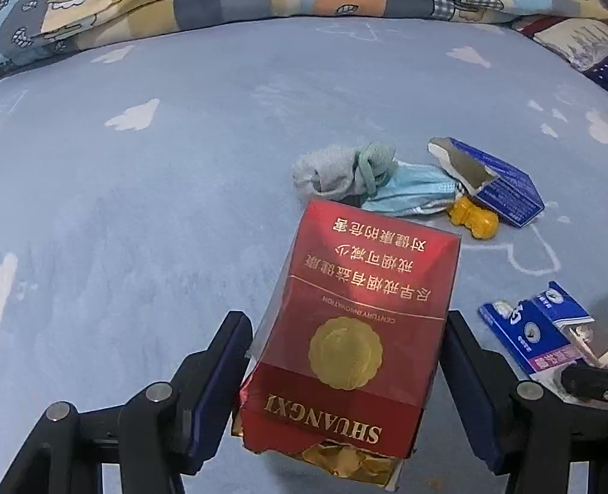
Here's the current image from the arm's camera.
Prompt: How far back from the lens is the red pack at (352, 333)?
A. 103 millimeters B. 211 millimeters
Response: A

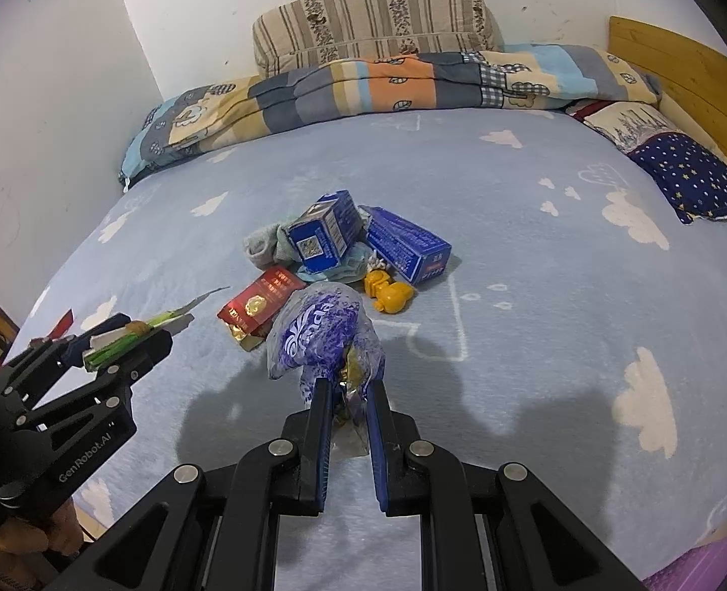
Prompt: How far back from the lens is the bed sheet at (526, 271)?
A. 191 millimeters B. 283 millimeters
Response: B

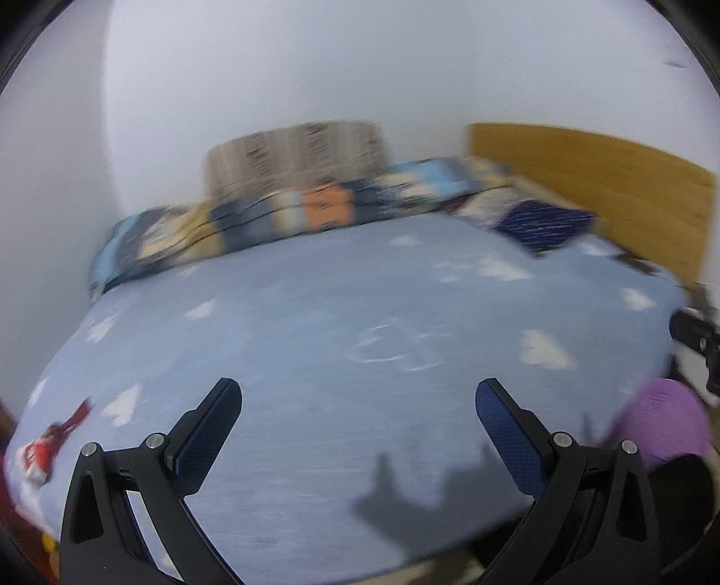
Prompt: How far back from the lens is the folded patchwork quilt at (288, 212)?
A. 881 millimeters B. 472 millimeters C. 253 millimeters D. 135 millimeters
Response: A

